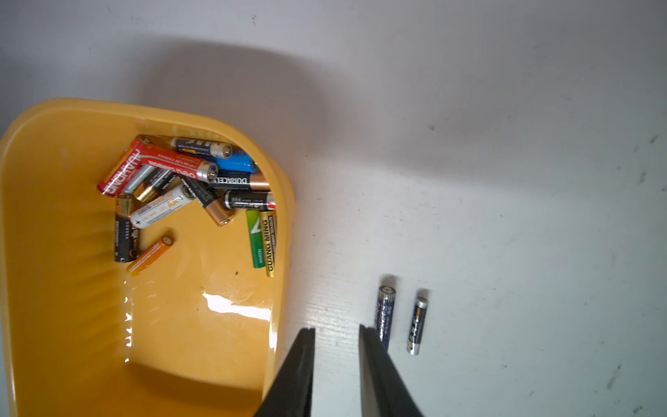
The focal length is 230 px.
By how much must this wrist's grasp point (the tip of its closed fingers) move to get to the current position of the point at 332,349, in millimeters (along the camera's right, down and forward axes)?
(0, 61, 101)

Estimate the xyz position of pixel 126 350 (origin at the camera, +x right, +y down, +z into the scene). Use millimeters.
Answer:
(-183, 119, 207)

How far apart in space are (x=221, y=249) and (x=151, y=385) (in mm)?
137

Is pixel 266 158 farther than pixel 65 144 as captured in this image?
No

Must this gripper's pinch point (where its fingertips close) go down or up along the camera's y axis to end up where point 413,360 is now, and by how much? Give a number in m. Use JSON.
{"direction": "down", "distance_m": 0.068}

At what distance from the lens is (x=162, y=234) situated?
0.192 m

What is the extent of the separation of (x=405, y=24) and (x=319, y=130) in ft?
0.295

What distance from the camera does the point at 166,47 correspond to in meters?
0.175

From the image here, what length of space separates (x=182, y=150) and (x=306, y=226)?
101 millimetres

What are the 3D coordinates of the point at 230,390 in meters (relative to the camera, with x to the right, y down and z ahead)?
(-0.089, 0.148, 0.203)

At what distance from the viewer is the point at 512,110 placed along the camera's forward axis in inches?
6.47

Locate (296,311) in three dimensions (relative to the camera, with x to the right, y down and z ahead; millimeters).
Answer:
(-30, 81, 194)

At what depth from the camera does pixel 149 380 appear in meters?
0.207

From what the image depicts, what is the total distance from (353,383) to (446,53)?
0.821ft

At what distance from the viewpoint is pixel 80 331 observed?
0.177 metres

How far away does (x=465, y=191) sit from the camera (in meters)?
0.173

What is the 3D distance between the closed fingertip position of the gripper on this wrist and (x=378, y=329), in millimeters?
99

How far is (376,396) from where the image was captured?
63 mm

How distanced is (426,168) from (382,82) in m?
0.066

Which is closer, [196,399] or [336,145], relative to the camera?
[336,145]

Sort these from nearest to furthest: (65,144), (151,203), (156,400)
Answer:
1. (65,144)
2. (151,203)
3. (156,400)

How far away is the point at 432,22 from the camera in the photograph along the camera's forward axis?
0.529 ft

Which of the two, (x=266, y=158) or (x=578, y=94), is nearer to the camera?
(x=266, y=158)

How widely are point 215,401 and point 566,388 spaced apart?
11.41 inches

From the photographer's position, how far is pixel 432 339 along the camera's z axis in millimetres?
189

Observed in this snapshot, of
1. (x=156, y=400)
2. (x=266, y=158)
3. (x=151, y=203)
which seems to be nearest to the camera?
(x=266, y=158)

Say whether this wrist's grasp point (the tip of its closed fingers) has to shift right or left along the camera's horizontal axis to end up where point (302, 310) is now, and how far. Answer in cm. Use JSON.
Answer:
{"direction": "left", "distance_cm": 2.5}
